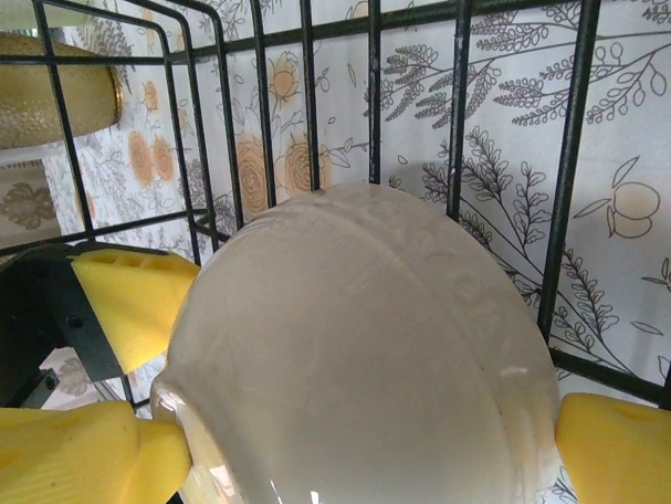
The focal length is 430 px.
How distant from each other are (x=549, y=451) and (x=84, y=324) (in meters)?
0.181

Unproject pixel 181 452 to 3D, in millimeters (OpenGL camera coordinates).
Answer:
(-37, -49, -105)

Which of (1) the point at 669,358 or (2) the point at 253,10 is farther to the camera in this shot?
(2) the point at 253,10

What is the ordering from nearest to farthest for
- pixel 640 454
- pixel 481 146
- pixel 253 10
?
1. pixel 640 454
2. pixel 481 146
3. pixel 253 10

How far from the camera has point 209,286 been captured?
0.099 m

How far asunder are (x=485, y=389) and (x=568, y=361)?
53 millimetres

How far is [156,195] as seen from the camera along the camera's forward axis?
0.311 metres

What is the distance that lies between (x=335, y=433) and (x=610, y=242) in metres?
0.082

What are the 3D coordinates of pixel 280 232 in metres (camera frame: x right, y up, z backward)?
(-0.013, 0.004, -0.099)

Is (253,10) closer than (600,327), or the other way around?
(600,327)

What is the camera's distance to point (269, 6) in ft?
0.570

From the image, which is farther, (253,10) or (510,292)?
(253,10)

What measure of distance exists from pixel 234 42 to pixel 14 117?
16.9 centimetres

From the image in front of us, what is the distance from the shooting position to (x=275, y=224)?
10.2 centimetres

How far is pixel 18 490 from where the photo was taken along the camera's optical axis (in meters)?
0.062

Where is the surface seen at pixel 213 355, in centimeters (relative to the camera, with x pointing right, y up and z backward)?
(-2.5, -2.1, -8.9)

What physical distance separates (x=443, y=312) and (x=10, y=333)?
0.165 meters

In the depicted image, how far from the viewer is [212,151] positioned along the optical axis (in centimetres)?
23.6

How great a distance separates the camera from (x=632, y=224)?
101 millimetres

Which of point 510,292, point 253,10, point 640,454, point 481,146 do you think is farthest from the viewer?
point 253,10

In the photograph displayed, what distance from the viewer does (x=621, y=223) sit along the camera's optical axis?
0.103m

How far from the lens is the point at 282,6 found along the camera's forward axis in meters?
0.168
